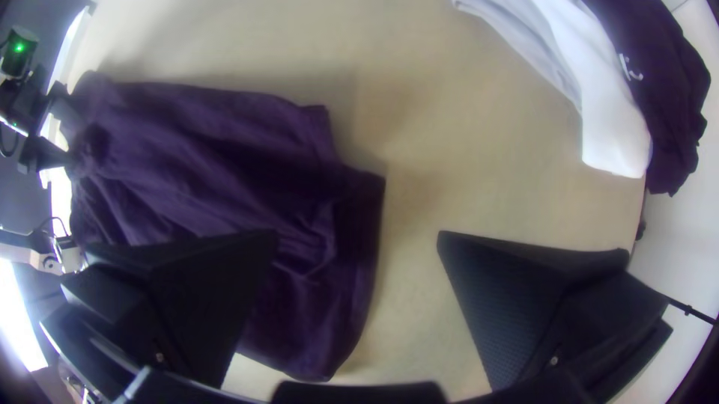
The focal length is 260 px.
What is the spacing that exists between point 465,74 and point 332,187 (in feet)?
0.497

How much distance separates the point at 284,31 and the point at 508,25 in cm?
21.4

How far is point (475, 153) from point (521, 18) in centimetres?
13.7

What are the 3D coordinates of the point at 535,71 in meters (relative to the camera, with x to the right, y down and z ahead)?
(0.170, -0.098, 0.195)

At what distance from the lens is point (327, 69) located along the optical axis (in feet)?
0.706

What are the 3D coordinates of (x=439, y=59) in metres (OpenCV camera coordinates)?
(0.070, -0.099, 0.205)

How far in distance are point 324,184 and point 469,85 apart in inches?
5.92

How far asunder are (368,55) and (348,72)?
0.078 ft

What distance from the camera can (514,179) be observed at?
197 mm

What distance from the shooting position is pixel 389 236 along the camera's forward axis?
20.8 centimetres

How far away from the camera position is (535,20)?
0.518ft

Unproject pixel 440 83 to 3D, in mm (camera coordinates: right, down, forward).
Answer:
(68, -76, 205)

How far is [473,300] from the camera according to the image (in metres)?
0.076

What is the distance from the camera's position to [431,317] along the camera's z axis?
0.665 ft

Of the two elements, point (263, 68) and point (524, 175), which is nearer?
point (524, 175)

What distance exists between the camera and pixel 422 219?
20.5 cm

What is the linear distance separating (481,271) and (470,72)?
187 millimetres

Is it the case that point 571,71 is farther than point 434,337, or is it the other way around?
point 434,337

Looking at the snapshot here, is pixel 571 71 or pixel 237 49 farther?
pixel 237 49

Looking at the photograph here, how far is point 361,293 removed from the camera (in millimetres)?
207

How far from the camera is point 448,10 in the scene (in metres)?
0.204
